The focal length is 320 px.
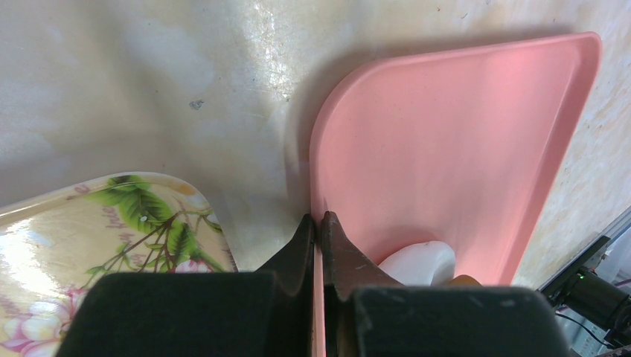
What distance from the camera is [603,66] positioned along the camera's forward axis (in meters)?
0.25

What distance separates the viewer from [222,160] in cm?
11.7

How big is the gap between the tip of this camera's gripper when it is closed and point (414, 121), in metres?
0.07

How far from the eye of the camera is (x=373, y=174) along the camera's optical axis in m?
0.16

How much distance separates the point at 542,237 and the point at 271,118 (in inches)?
14.36

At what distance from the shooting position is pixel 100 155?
95mm

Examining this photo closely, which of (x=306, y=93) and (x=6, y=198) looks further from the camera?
(x=306, y=93)

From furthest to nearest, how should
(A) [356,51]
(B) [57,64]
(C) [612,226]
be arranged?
(C) [612,226] → (A) [356,51] → (B) [57,64]

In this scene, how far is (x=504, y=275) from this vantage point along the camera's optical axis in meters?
0.33

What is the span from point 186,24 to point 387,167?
0.11m

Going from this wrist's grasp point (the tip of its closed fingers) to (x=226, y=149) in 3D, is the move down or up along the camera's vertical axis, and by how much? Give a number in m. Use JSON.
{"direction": "up", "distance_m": 0.030}

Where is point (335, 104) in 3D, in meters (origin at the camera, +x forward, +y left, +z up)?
(0.125, -0.006, 0.029)

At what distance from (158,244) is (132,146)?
0.04m

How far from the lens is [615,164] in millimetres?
381

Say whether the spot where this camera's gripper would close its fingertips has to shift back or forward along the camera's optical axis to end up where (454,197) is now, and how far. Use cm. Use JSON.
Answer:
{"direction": "forward", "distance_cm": 6.2}

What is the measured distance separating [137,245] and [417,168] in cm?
13.7

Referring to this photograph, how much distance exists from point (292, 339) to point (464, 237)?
0.735 ft

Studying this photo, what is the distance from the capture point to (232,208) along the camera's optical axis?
128 mm

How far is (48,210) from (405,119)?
0.14m

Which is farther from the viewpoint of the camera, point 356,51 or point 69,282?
point 356,51

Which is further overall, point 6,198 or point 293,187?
point 293,187

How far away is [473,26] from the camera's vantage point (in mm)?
155

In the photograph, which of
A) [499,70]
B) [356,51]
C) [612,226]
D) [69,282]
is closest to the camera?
[69,282]

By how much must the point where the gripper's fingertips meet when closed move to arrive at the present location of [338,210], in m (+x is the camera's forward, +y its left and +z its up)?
(0.007, -0.008, 0.004)

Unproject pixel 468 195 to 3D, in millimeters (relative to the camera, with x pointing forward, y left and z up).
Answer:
(221, -102, -11)

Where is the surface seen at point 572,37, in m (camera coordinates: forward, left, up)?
(0.194, -0.154, 0.086)

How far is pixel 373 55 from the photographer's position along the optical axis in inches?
5.17
